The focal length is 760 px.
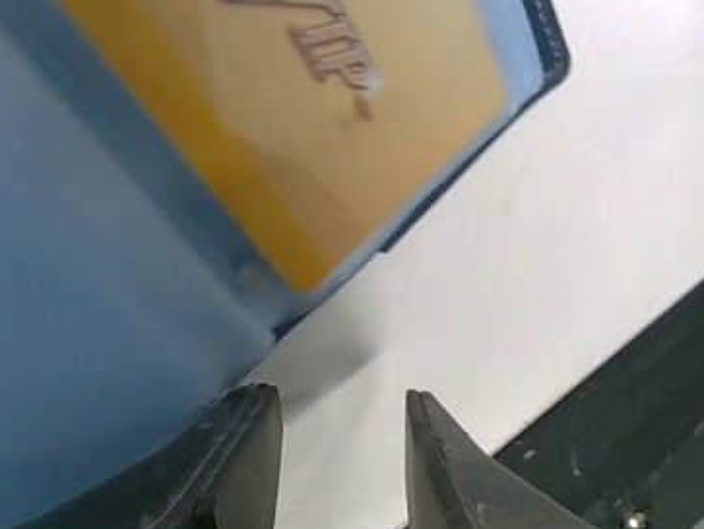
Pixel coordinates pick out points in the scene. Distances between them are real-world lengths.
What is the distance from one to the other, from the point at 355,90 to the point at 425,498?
0.07 meters

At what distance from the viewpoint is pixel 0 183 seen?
101 millimetres

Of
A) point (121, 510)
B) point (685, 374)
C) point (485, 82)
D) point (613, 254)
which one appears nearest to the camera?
point (121, 510)

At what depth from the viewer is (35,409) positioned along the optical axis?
116mm

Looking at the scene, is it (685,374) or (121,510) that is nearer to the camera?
(121,510)

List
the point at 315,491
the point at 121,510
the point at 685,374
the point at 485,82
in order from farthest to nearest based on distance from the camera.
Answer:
1. the point at 685,374
2. the point at 315,491
3. the point at 485,82
4. the point at 121,510

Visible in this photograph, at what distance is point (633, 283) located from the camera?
0.21 m

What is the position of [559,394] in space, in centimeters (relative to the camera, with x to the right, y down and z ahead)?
(5.9, 3.7, 21.2)

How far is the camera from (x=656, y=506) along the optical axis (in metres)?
0.27

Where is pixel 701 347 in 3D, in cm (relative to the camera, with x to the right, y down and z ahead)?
(11.6, 2.8, 24.9)

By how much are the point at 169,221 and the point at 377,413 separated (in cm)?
7.6

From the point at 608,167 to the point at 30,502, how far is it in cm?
14.5

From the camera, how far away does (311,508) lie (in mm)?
171

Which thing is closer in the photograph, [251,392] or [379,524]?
[251,392]

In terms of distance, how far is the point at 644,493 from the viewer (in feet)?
0.86

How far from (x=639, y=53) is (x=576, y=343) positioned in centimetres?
7.7

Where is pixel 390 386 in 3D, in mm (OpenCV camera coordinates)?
(9, 28, 170)

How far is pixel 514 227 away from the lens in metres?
0.17

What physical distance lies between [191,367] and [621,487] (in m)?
0.18

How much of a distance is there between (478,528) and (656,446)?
0.20m

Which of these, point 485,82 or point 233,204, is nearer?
point 233,204

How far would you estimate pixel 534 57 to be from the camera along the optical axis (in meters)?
0.16

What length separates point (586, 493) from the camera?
0.792 ft
